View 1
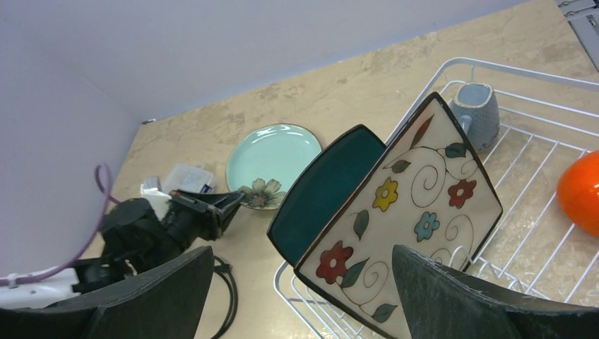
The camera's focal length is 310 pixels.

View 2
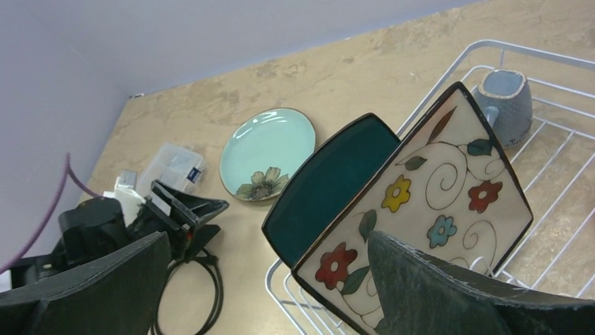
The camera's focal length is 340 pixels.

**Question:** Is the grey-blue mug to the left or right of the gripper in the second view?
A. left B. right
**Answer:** B

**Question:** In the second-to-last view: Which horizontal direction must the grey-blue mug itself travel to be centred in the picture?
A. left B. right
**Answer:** A

